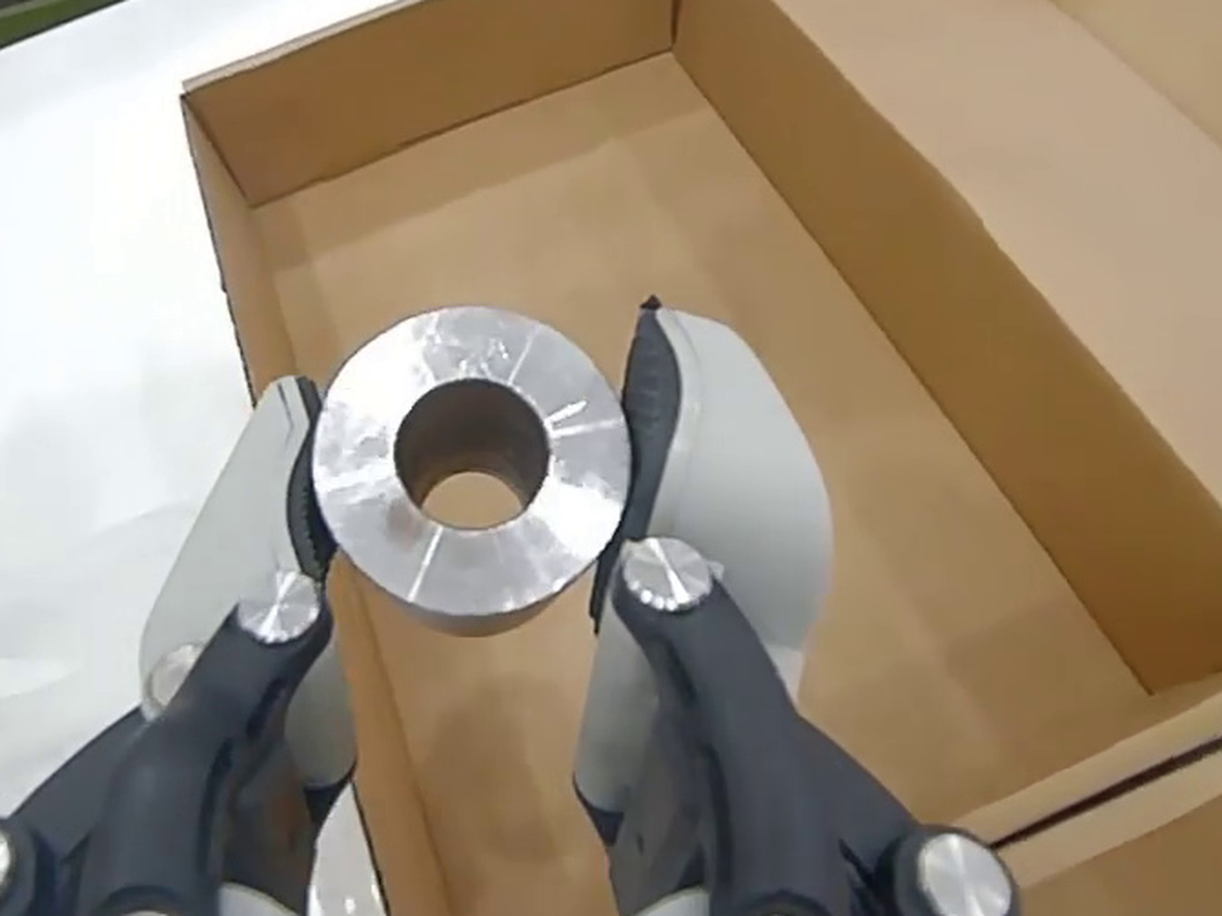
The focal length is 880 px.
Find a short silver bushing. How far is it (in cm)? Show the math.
Location: (463, 388)
Opposite edges: (360, 350), (583, 573)
Apparent size = √((583 − 360)² + (573 − 350)²) = 315 px
Real size ≈ 4.0 cm
Distance = focal length × real size / apparent size = 880 × 4.0 / 315 = 11.2 cm
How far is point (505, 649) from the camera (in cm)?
27.1
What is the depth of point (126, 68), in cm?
45.4
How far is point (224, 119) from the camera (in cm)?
34.4
